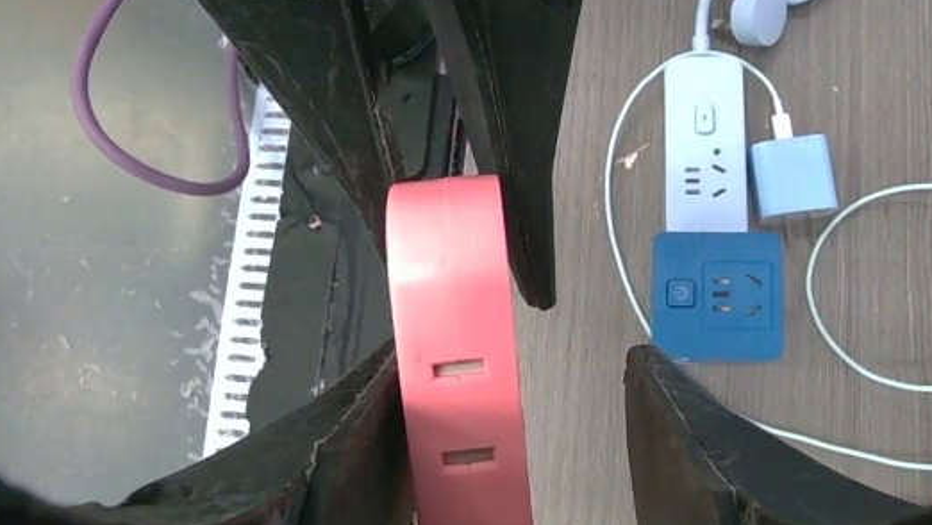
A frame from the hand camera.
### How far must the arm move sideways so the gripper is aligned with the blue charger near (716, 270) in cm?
The lateral offset of the blue charger near (716, 270) from the gripper fingertips is 8.4 centimetres to the right.

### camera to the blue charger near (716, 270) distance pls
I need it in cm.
The photo places the blue charger near (716, 270) at a depth of 35.8 centimetres.

